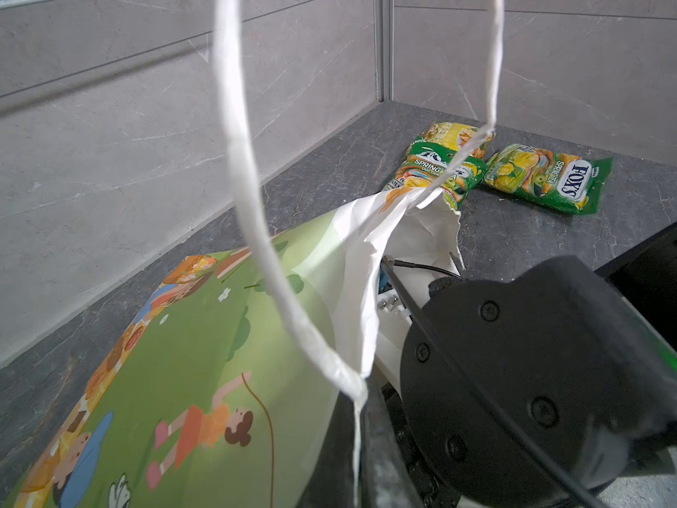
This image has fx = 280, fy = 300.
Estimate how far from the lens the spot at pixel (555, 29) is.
47.9 centimetres.

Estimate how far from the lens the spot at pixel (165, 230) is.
48.3 centimetres.

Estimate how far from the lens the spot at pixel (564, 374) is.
7.0 centimetres.

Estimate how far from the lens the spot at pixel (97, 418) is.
16.2 centimetres.

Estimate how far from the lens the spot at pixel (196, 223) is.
49.5 centimetres.

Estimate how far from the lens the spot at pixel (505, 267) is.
36.0 centimetres.

